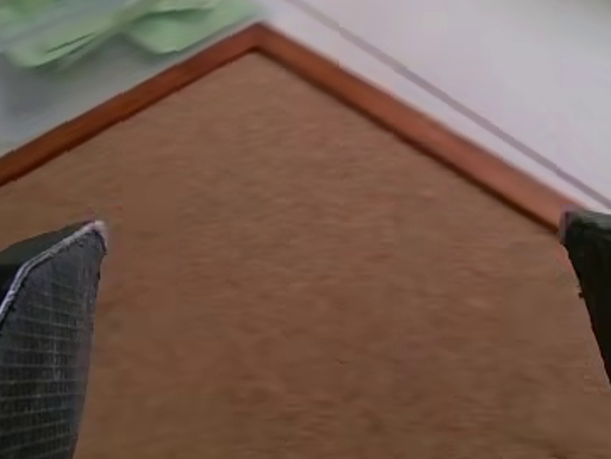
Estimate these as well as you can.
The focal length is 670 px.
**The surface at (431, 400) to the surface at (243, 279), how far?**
I'd say 8.4 cm.

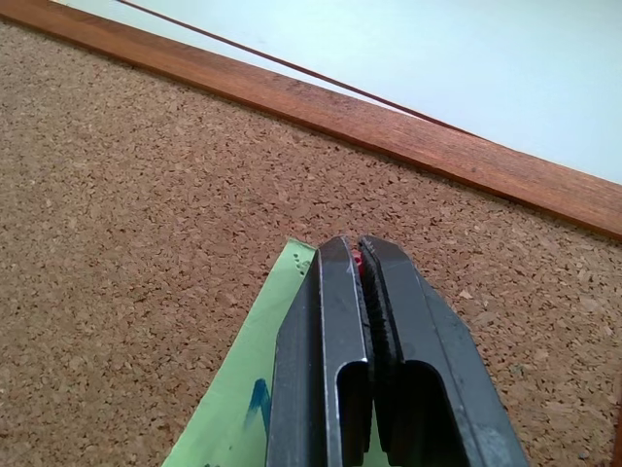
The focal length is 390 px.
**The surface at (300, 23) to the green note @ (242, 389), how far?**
I'd say 15.2 cm.

